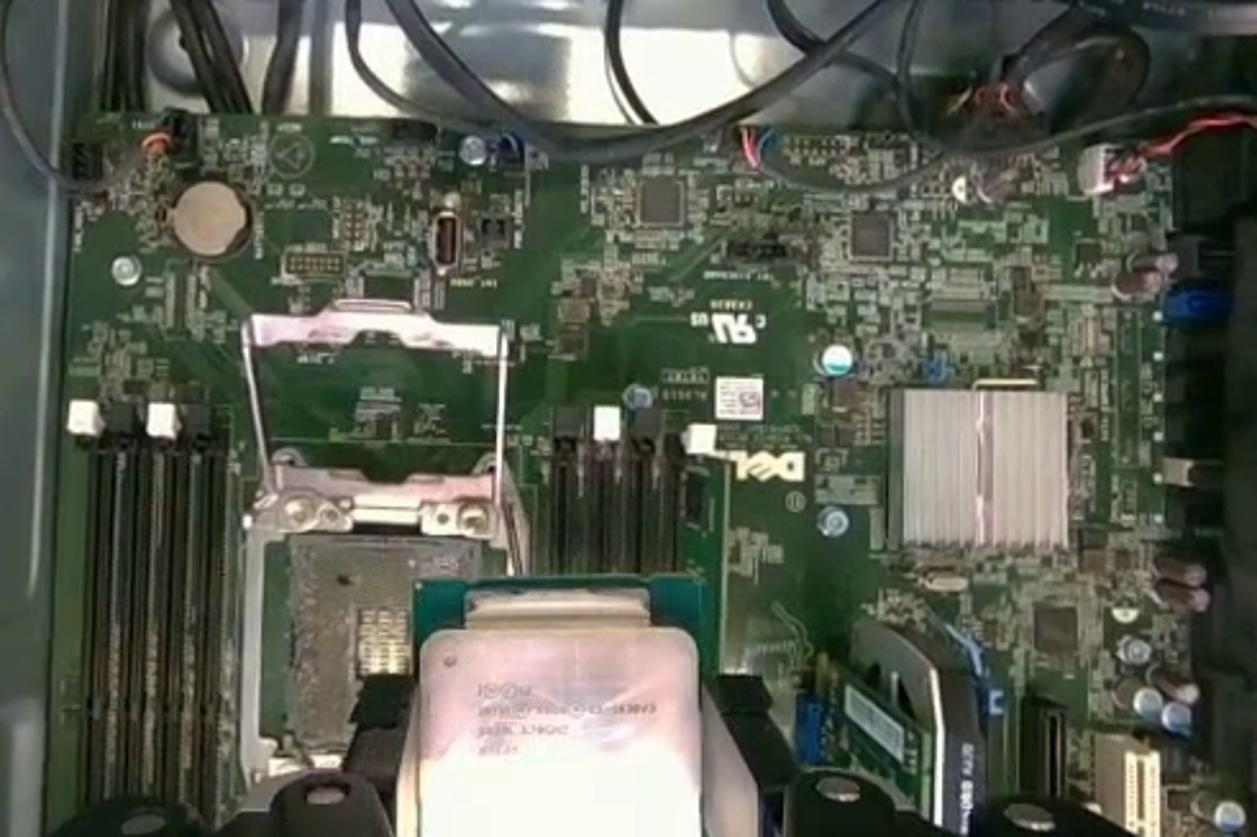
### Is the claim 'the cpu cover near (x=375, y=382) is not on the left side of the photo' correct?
no

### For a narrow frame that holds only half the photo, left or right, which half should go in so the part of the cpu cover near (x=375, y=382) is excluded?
right

